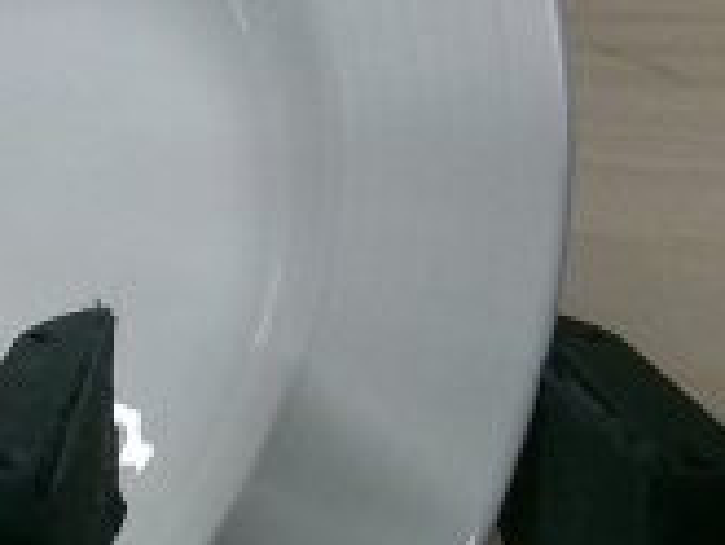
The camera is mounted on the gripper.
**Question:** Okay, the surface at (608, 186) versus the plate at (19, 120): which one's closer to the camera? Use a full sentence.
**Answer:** Looking at the surface at (608, 186) and the plate at (19, 120), what sits nearer the lens is the plate at (19, 120).

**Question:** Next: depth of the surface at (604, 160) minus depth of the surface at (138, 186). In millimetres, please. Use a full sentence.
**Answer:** The depth gap between the surface at (138, 186) and the farther surface at (604, 160) is 51 mm.

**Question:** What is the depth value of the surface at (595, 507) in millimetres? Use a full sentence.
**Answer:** The image puts the surface at (595, 507) at a depth of 80 mm.

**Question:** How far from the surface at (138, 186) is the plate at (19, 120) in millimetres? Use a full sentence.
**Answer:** Between the plate at (19, 120) and the surface at (138, 186), the distance is 31 mm.

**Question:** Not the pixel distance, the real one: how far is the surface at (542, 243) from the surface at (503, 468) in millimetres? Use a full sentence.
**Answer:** In the real scene, the surface at (542, 243) and the surface at (503, 468) are separated by 20 mm, point to point.

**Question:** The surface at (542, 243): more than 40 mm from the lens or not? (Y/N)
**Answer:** Y.

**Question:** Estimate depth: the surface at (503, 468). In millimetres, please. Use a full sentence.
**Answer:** Measured from the camera, the surface at (503, 468) is 84 mm away.

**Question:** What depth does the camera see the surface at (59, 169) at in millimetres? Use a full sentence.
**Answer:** The estimated depth of the surface at (59, 169) from the camera is 165 mm.

